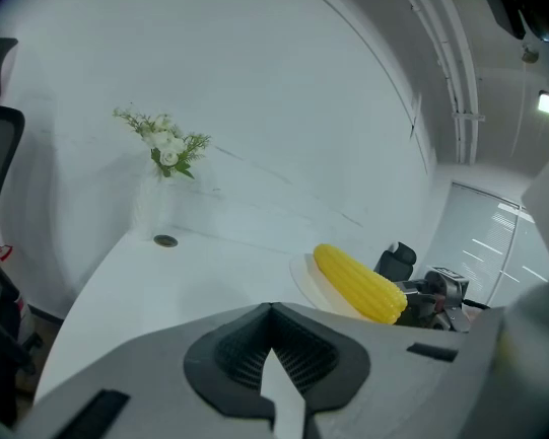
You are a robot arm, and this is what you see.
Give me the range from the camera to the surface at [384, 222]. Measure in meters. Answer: 1.214 meters
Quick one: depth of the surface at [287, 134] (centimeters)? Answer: 59.6 centimeters
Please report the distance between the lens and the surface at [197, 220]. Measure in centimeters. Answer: 53.3 centimeters
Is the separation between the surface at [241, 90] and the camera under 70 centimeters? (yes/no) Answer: yes
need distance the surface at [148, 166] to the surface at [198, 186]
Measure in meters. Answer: 0.204 meters
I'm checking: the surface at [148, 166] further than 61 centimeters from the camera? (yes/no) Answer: no
